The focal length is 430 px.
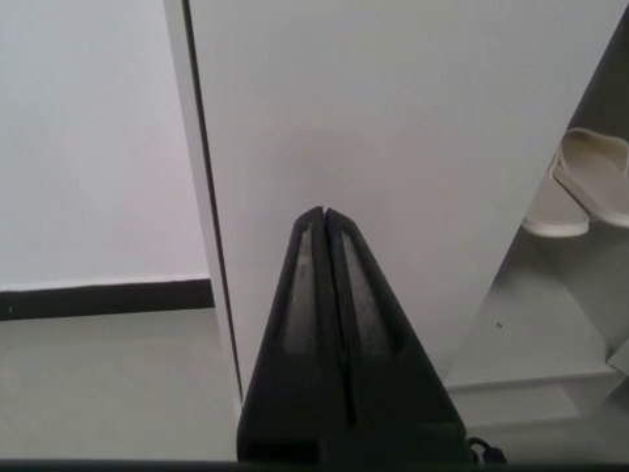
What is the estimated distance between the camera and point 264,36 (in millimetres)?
213

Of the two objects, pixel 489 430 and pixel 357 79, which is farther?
pixel 489 430

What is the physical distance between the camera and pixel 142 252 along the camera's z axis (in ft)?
2.14

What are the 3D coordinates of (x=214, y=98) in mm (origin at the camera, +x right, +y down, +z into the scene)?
(-54, -73, 227)

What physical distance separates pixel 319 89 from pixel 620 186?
0.39 m

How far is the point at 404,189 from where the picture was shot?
0.30 meters

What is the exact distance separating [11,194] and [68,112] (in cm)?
16.1

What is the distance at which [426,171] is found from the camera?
28.9cm

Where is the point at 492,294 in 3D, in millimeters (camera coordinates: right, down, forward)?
(255, 84, 632)

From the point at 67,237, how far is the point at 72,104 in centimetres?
21.7

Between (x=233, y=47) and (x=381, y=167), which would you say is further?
(x=381, y=167)

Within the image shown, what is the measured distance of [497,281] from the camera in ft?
2.13

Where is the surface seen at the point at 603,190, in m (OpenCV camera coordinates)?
(0.294, -0.046, 0.453)

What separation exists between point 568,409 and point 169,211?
0.65 meters

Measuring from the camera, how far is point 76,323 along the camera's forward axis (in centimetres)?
70.8

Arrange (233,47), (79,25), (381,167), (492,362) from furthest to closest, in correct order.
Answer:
(492,362)
(79,25)
(381,167)
(233,47)

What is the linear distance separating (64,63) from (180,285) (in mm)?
368

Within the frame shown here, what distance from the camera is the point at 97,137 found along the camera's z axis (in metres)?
0.52

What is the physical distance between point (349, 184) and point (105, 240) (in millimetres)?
483

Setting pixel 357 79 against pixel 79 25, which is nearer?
pixel 357 79

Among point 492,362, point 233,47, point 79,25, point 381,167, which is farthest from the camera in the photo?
point 492,362

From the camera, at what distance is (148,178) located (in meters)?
0.57

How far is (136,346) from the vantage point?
68.6 centimetres
